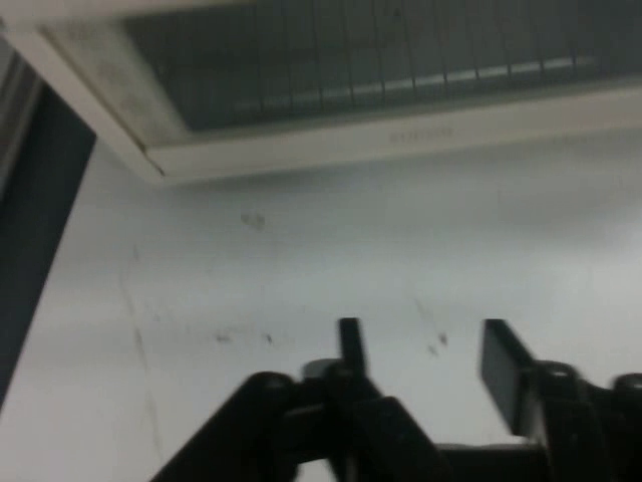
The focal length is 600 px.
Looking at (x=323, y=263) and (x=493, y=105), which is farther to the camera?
(x=323, y=263)

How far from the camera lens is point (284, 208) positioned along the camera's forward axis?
0.489m

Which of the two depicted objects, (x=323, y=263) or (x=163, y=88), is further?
(x=323, y=263)

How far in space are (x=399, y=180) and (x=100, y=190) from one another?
0.816 ft

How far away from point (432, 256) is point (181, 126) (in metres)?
0.208

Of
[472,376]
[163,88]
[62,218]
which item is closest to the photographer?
[163,88]

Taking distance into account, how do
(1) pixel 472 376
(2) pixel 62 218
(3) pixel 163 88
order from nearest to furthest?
(3) pixel 163 88, (1) pixel 472 376, (2) pixel 62 218

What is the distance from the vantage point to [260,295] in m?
0.469

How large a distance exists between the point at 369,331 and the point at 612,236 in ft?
0.634

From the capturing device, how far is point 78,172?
1.720 ft

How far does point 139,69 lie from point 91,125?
0.219ft

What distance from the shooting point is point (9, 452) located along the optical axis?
1.482 ft

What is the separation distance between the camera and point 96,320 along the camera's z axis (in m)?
0.477

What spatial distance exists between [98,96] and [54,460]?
0.878 feet

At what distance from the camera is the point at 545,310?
0.442 metres

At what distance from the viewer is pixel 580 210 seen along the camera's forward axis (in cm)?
46.3

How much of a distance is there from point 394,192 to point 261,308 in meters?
0.140

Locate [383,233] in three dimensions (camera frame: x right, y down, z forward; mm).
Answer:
(49, -5, 473)

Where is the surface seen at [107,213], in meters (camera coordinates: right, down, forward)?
(-0.177, -0.022, 0.505)

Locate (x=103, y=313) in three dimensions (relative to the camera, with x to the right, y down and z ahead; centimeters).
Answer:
(-17.0, 5.8, 47.8)

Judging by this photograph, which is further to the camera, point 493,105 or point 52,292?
point 52,292

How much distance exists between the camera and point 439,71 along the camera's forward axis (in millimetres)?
481

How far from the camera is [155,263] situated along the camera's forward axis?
48.7 cm
